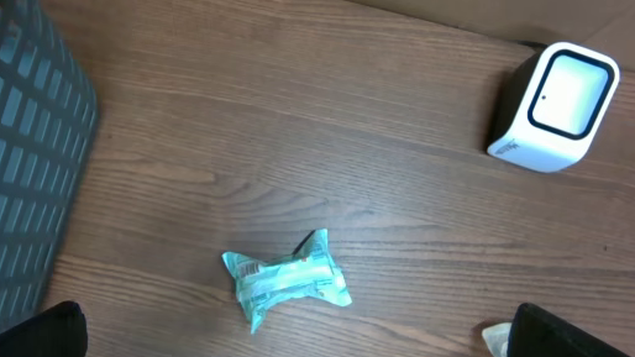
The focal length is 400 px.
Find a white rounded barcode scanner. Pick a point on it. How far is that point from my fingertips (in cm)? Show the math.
Where the fingertips would meet: at (288, 326), depth ~ 9.5 cm
White rounded barcode scanner: at (557, 92), depth ~ 42.4 cm
Ahead = object depth - fingertip depth = 42.4 - 9.5 = 32.9 cm
Right of the fingertips ~ 28.4 cm
Down from the fingertips ~ -13.2 cm
Total distance = sqrt(ahead**2 + right**2 + down**2) = sqrt(32.9**2 + 28.4**2 + (-13.2)**2) = 45.4 cm
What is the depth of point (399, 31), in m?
0.505
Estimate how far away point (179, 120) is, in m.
0.468
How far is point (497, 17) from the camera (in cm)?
48.0
